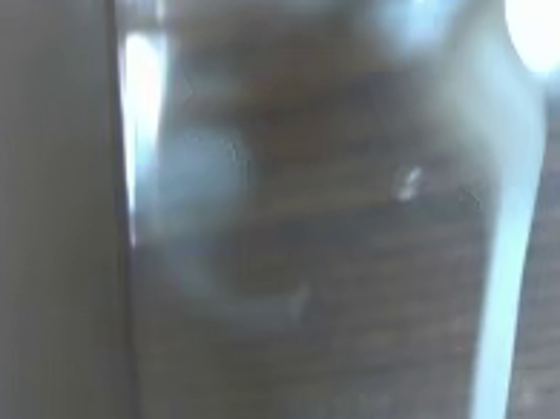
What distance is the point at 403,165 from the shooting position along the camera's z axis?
0.27 m

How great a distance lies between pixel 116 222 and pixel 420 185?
0.09m

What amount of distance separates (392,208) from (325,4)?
0.06 meters

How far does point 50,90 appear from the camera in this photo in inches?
9.34

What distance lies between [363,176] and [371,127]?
0.56 inches

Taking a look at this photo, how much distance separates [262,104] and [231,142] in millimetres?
14

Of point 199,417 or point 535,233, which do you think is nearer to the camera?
point 535,233

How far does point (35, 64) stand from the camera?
22.3 cm

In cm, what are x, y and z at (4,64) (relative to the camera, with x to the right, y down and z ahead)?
(-5.5, -3.0, 20.4)

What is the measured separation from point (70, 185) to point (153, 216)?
0.092ft

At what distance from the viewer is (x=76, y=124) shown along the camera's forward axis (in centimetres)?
25.9

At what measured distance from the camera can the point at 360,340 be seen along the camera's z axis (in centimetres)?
27.8

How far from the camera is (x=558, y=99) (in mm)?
257

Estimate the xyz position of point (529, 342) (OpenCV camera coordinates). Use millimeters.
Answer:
(74, 40, 271)

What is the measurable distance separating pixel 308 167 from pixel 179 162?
0.119ft

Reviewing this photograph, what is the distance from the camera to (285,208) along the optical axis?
0.27 metres

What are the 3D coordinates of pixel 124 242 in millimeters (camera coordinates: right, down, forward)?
(-43, 9, 281)

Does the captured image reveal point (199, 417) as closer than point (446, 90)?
No

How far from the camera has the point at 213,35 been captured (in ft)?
0.87

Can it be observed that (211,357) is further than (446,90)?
Yes

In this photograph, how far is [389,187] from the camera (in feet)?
0.88
